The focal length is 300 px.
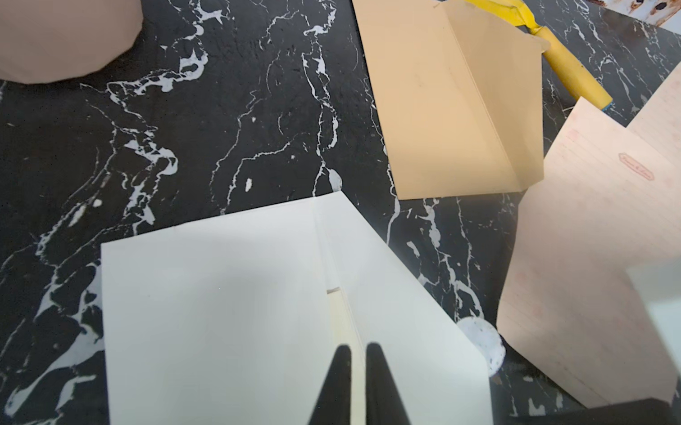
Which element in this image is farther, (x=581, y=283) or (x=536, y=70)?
(x=536, y=70)

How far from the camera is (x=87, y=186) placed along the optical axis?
0.166 m

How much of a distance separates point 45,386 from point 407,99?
25.4 cm

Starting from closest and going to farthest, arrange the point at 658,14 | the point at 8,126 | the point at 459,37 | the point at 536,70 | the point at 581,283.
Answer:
the point at 8,126
the point at 581,283
the point at 536,70
the point at 459,37
the point at 658,14

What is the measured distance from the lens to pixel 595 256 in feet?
0.739

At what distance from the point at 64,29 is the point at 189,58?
66 mm

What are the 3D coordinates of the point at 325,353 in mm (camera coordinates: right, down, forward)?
(-7, 66, 160)

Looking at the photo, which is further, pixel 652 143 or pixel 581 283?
pixel 652 143

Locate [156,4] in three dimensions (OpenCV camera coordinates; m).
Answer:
(-0.132, -0.141, 0.218)

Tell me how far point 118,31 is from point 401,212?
19.8cm

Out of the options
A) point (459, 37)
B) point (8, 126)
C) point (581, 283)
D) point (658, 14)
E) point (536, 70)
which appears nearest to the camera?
point (8, 126)

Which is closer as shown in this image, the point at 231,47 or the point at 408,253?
the point at 408,253

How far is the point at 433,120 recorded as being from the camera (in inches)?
9.42

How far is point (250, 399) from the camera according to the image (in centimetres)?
14.6

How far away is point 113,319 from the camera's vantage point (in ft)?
0.469

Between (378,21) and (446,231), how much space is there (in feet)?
0.634

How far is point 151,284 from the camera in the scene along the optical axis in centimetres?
15.1

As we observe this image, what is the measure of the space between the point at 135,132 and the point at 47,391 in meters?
0.120

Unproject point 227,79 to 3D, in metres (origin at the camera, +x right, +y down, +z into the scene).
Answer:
(-0.077, -0.086, 0.209)

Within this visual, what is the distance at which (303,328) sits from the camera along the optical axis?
0.528ft

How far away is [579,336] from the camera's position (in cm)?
19.8

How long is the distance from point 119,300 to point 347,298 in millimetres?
106

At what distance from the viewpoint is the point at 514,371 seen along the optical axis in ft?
0.597
